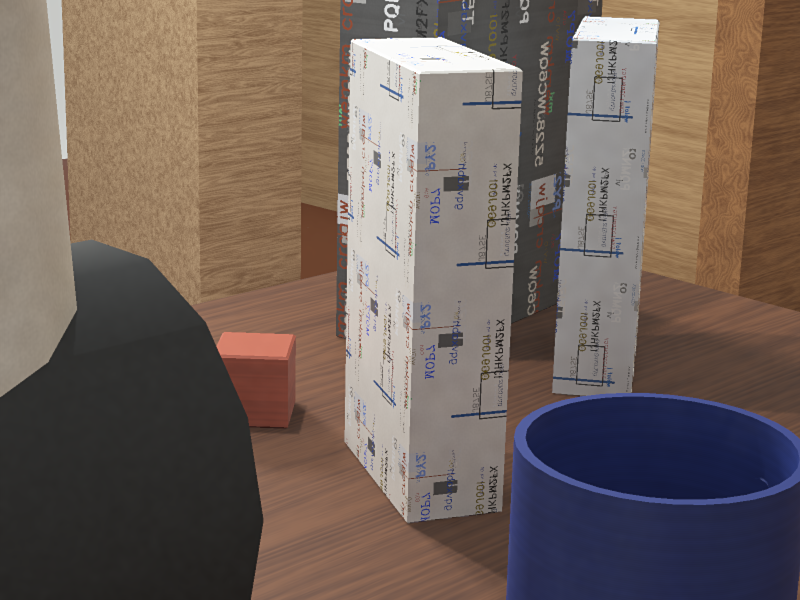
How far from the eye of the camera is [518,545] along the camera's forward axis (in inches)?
16.18

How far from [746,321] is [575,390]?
6.45 inches

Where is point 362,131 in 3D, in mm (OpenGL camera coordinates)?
(-15, 67, -624)

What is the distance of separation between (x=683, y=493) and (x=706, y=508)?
7.6cm

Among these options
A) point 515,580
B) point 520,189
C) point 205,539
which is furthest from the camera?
point 520,189

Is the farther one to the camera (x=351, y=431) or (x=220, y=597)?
(x=351, y=431)

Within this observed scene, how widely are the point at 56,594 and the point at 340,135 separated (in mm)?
537

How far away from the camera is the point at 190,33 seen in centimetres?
317.1

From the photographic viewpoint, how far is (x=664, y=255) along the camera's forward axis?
13.787 feet

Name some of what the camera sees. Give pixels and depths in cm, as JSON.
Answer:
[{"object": "block", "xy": [262, 375], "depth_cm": 68.8}]

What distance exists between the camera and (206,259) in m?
3.304

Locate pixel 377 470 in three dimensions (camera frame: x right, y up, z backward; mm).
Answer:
(-9, -69, -637)

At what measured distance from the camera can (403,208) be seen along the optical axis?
58.2 cm

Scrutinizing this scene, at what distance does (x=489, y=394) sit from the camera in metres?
0.600

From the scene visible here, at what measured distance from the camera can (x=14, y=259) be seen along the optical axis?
0.883 feet

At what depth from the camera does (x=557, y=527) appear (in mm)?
393

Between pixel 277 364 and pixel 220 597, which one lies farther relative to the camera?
pixel 277 364

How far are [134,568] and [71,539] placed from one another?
0.047 ft
